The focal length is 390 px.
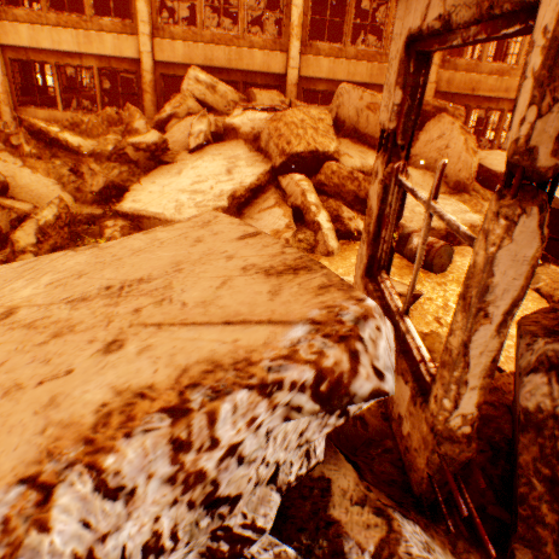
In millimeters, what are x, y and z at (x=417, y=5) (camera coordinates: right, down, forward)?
(778, -1544, 2075)

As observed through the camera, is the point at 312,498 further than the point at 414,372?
No

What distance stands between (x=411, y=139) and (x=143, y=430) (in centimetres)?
241

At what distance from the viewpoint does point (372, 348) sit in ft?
3.29

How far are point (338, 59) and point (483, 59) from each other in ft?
17.3

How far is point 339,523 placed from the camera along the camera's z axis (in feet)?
4.90

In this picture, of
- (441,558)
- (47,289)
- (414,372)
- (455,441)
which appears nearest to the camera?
(441,558)

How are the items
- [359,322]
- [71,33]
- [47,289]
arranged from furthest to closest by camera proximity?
[71,33] > [47,289] > [359,322]

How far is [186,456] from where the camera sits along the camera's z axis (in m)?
0.91

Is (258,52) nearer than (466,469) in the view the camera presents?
No

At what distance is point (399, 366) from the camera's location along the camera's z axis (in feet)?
7.04

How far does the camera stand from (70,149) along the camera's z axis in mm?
9094

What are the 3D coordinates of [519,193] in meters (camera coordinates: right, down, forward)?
(0.79, -0.28, 1.20)

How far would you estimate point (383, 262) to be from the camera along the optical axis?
2823 millimetres

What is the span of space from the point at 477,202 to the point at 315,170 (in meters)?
3.83

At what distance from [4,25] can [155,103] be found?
5070 millimetres

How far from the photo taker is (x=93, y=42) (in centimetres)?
1319

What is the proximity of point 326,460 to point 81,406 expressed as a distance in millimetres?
1091

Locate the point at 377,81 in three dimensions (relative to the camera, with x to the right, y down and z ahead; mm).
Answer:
(3557, -7160, 13502)

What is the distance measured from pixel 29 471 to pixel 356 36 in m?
23.0

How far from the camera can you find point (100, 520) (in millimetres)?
847

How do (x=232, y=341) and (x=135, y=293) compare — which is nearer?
(x=232, y=341)

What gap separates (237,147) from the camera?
989cm
